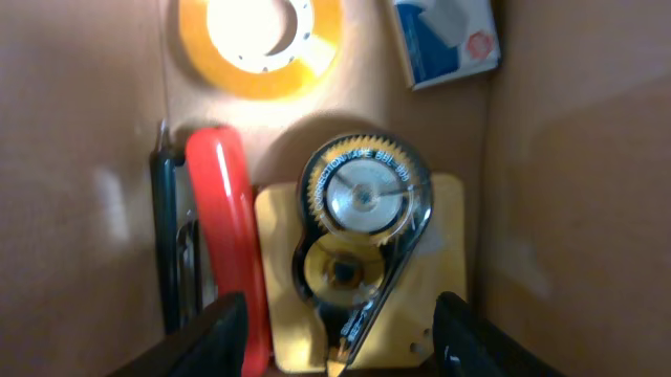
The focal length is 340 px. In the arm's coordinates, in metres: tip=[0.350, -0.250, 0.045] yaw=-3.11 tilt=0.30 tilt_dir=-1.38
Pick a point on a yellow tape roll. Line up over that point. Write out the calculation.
Yellow tape roll: pixel (262, 78)
Where the gripper would land: (339, 269)
Error right in the image ≈ -0.028 m
Error up in the image ≈ 0.068 m
Image right, in the arm's axes = (cos(yaw), sin(yaw)) = (cos(-3.11), sin(-3.11)) = (-1.000, -0.032)
Image up, in the arm's axes = (-sin(yaw), cos(yaw)) = (0.032, -1.000)
Move = error right * image right + error up * image up = -0.028 * (-1.000, -0.032) + 0.068 * (0.032, -1.000) = (0.030, -0.067) m
Goal = tip + move = (0.350, -0.250) + (0.030, -0.067) = (0.380, -0.317) m
Length of the move = sqrt(0.030^2 + (-0.067)^2) = 0.073 m
Already lined up (within 0.02 m)? 0.073 >= 0.02, so no
